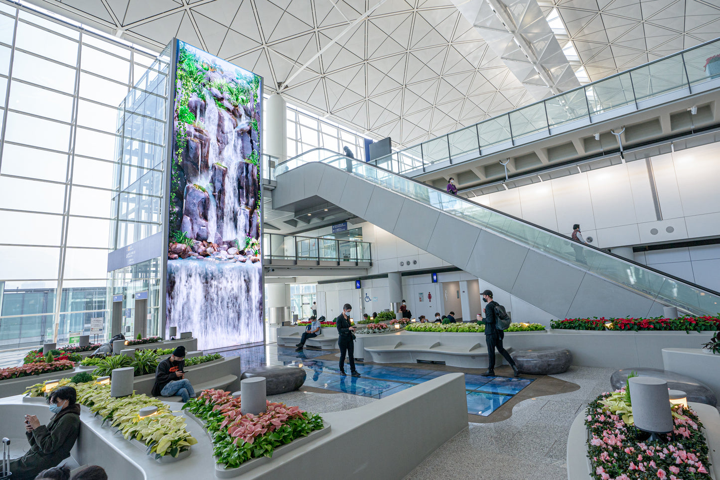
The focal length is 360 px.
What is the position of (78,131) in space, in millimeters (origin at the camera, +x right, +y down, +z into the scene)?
(-15510, -6009, 19719)

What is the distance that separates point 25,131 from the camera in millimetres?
17797

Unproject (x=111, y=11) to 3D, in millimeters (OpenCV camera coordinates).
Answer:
(-12679, -11675, 18219)

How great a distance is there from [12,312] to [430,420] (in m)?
21.8

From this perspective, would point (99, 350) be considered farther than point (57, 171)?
No

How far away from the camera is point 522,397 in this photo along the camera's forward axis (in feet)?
21.0

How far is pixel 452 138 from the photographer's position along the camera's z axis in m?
16.8

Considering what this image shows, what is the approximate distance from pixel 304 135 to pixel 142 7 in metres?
13.9

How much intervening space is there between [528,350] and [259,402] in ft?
22.8

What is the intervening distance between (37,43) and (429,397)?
25824mm

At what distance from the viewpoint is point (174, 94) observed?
15727 millimetres

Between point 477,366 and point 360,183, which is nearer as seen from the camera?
point 477,366

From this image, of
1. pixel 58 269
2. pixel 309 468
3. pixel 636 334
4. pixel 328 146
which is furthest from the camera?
pixel 328 146

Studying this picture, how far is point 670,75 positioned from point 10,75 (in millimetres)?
28017

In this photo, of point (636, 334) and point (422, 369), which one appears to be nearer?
point (636, 334)

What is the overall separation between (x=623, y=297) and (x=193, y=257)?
1520 centimetres

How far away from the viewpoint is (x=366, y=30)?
2292 centimetres

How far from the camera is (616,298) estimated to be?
8.95 m

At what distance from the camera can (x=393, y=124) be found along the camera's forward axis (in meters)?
32.9

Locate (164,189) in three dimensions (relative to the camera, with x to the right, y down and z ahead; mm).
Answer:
(-8209, -2126, 15016)

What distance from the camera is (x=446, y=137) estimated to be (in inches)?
669

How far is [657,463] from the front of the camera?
8.06 feet

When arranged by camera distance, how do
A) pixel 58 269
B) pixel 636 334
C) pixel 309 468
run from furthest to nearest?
pixel 58 269, pixel 636 334, pixel 309 468
